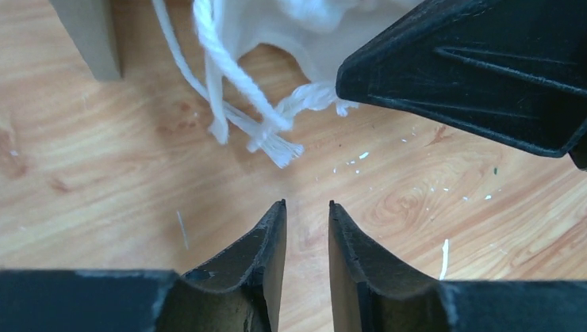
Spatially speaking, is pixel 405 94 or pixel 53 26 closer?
pixel 405 94

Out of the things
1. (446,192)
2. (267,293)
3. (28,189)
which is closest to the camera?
(267,293)

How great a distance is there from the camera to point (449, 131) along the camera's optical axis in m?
0.277

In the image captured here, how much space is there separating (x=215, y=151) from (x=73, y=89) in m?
0.082

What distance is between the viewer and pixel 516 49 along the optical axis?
10.2 cm

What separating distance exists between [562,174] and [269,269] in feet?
1.175

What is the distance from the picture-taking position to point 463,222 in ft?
0.891

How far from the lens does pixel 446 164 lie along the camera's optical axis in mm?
272

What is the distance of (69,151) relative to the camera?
188 mm

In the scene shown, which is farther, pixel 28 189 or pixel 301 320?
pixel 301 320

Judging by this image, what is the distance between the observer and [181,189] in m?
0.204

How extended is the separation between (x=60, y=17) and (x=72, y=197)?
9.8 cm

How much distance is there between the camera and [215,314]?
4.6cm

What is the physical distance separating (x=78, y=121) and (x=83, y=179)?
0.032 metres

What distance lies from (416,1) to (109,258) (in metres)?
0.198

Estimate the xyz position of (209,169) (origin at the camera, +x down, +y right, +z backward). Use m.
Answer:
(0.002, -0.051, -0.211)

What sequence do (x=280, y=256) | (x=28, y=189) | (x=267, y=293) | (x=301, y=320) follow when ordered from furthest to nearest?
(x=301, y=320)
(x=28, y=189)
(x=280, y=256)
(x=267, y=293)

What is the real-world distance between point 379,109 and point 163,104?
0.493 feet

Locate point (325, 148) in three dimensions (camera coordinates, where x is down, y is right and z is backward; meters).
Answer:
(-0.012, 0.023, -0.238)

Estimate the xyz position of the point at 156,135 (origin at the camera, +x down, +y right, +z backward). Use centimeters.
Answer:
(-1.8, -7.9, -20.3)

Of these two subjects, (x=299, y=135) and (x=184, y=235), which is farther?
(x=299, y=135)

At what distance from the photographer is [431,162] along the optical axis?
267mm

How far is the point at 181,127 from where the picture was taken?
0.683 feet
